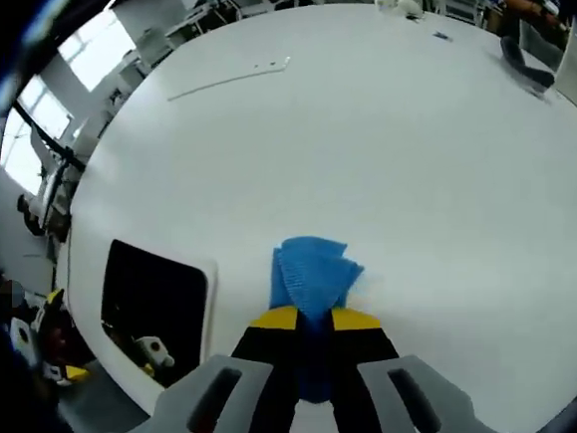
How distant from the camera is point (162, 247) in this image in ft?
0.718

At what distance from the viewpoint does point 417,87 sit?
0.213 metres

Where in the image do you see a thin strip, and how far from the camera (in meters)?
(229, 80), 0.326 meters

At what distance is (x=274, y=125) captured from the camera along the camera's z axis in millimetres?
239

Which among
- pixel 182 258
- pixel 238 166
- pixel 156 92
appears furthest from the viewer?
pixel 156 92

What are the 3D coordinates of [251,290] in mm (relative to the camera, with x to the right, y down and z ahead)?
(-33, 64, 174)

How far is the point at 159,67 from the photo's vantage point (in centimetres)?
61.5

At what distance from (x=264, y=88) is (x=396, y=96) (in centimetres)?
19.4

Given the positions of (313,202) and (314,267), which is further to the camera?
(313,202)

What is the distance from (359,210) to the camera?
0.175 metres

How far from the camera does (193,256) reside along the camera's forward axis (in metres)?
0.202

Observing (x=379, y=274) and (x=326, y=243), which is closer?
(x=326, y=243)

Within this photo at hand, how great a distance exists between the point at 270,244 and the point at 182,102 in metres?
0.369

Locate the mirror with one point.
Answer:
[152, 303]

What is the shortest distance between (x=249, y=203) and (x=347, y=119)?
143 mm

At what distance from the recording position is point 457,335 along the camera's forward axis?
0.110 m

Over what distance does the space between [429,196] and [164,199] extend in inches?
12.07

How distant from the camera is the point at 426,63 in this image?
230 mm

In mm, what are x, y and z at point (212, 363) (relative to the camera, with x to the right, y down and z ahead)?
(-27, 51, 56)

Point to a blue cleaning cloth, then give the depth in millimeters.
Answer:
[310,273], 103 millimeters
